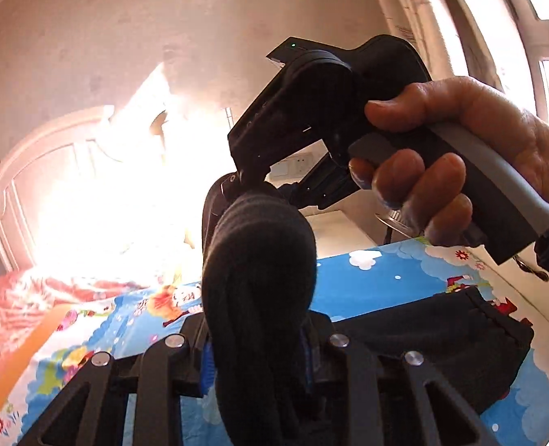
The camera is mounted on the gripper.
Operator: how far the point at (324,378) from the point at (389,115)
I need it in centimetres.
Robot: I'd say 10.8 cm.
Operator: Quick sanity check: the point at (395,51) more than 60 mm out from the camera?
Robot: Yes.
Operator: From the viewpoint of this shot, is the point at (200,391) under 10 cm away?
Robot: Yes.
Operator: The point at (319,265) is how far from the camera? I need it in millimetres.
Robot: That's 570 mm.
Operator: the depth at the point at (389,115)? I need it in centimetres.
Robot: I'd say 9.9 cm.
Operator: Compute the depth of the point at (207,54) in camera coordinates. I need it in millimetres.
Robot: Looks like 738 mm.
